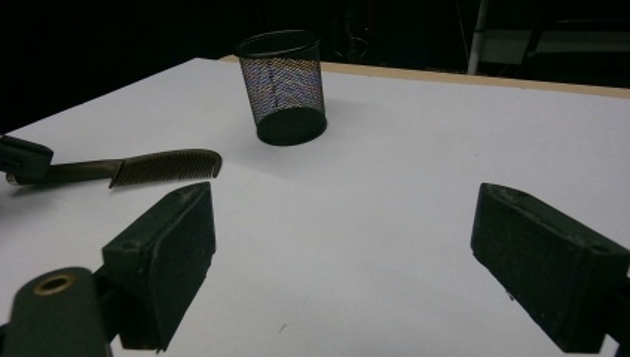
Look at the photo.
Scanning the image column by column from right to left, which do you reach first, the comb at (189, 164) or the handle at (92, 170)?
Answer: The comb.
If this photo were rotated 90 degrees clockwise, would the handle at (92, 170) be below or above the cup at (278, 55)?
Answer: Above.
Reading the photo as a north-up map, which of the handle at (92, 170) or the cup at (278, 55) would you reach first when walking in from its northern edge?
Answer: The cup.
